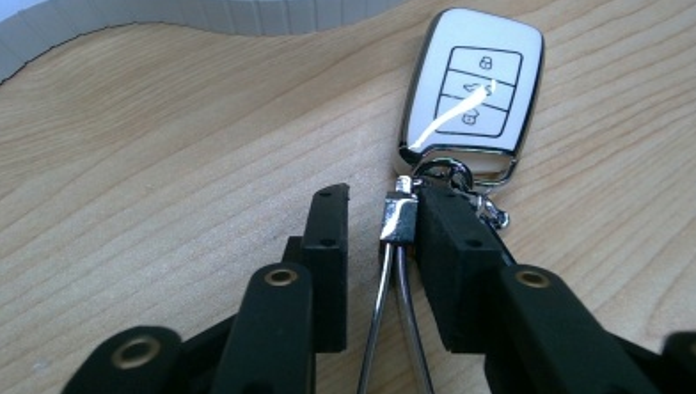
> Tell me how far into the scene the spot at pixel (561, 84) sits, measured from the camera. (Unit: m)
Approx. 0.181 metres.
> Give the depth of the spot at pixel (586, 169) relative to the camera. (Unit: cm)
Approx. 16.8 centimetres.
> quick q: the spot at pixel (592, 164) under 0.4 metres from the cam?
Yes.
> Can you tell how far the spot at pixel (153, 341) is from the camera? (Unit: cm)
Approx. 6.0 centimetres.
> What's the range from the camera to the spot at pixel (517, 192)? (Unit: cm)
Approx. 16.4 centimetres.
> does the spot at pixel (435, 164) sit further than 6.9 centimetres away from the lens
Yes.
